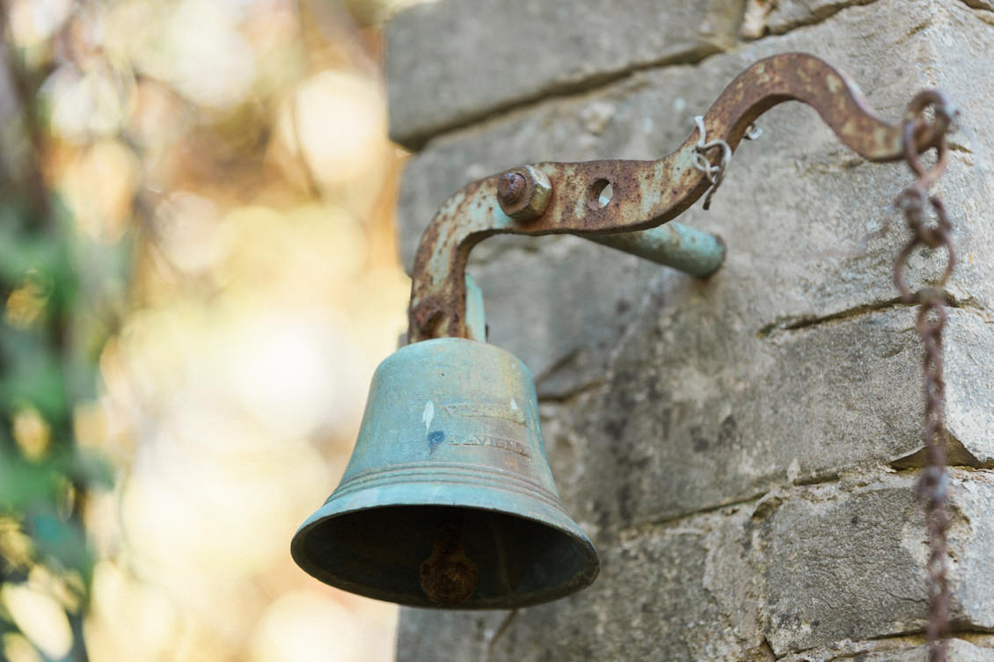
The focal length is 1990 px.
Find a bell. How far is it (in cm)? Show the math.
Location: (449, 490)
Edge pixels: (445, 338), (449, 607)
Span in pixels = √((449 − 445)² + (607 − 338)²) = 269 px
Actual span ≈ 13.0 cm
Distance from the camera = focal length × actual span ÷ span in pixels = 1990 × 13.0 ÷ 269 = 96.2 cm
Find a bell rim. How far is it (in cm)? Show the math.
Location: (440, 499)
Edge pixels: (296, 532), (597, 556)
Span in pixels = √((597 − 296)² + (556 − 532)²) = 302 px
Actual span ≈ 14.3 cm
Distance from the camera = focal length × actual span ÷ span in pixels = 1990 × 14.3 ÷ 302 = 94.2 cm
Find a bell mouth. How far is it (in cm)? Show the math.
Location: (417, 541)
Edge pixels: (291, 547), (598, 564)
Span in pixels = √((598 − 291)² + (564 − 547)²) = 307 px
Actual span ≈ 15.6 cm
Distance from the camera = focal length × actual span ÷ span in pixels = 1990 × 15.6 ÷ 307 = 101.1 cm
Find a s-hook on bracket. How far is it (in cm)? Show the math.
Location: (646, 188)
Edge pixels: (412, 283), (940, 92)
Span in pixels = √((940 − 412)² + (283 − 92)²) = 561 px
Actual span ≈ 26.1 cm
Distance from the camera = focal length × actual span ÷ span in pixels = 1990 × 26.1 ÷ 561 = 92.6 cm
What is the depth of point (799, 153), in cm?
105.7
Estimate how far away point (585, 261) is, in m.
1.16
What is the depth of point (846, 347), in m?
0.99
